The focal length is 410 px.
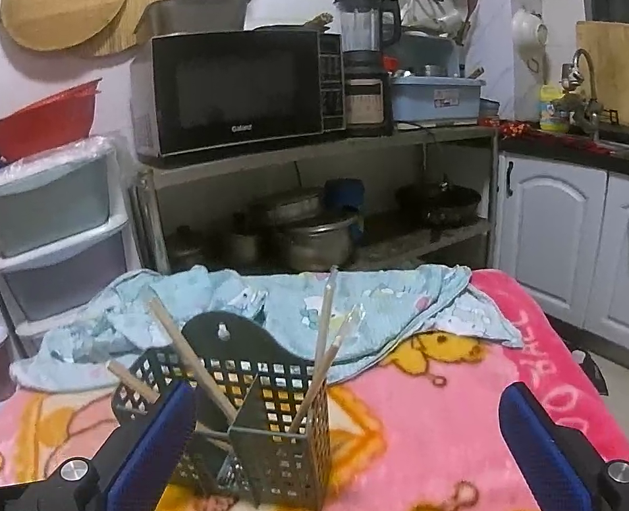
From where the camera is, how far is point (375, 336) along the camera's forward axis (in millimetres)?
517

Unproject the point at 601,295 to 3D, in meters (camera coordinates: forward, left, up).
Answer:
(1.117, -0.970, -0.124)

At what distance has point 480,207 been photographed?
1457 mm

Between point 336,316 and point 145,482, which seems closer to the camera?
point 145,482

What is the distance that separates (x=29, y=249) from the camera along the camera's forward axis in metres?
0.70

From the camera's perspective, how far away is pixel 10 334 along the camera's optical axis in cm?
74.0

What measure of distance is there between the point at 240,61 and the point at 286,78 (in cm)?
11.8

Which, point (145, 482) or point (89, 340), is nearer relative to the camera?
point (145, 482)

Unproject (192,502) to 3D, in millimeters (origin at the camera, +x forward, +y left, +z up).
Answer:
(315, 119, -227)

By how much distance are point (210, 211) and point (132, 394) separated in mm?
948

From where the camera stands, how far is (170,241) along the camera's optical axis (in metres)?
1.12

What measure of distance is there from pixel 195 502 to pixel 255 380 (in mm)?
137

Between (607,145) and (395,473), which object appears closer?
(395,473)

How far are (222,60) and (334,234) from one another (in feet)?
1.68

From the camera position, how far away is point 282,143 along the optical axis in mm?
917

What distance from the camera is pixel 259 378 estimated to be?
339 millimetres

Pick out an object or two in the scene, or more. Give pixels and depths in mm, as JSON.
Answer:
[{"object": "table", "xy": [483, 438], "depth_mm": 351}]

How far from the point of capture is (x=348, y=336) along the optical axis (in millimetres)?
513
